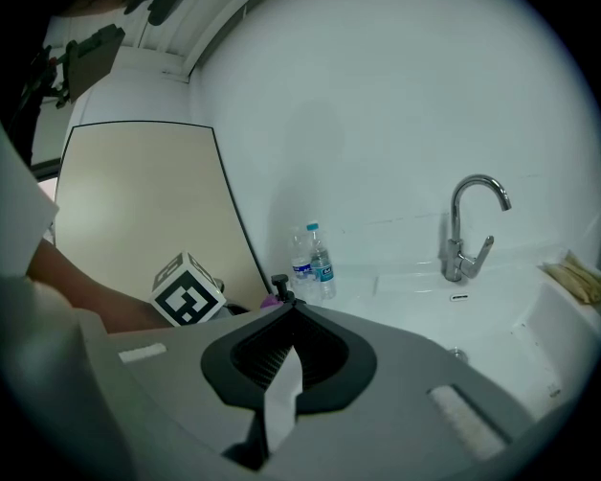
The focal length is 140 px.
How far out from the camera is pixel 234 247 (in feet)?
2.345

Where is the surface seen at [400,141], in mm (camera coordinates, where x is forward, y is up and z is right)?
(323, 288, 295)

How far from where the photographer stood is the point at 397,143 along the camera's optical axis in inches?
12.95

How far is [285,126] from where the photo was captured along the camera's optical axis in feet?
1.618

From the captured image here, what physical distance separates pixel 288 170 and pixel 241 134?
1.257 feet

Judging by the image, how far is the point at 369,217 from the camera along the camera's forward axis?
44.3 centimetres

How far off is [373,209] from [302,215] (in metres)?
0.266

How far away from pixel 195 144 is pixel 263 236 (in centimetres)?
68.6

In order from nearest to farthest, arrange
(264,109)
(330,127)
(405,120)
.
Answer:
(405,120) → (330,127) → (264,109)

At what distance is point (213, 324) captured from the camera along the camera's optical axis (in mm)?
74

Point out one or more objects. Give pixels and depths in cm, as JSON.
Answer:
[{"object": "pump", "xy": [278, 285], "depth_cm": 30.0}]

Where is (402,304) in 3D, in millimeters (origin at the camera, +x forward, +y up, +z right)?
(335, -177, 280)

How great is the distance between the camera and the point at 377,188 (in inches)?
15.88

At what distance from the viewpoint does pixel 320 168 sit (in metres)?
0.479

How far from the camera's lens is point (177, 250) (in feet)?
1.673

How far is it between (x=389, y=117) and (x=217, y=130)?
96.2 cm

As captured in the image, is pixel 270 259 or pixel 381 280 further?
pixel 270 259

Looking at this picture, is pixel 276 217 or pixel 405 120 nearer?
pixel 405 120
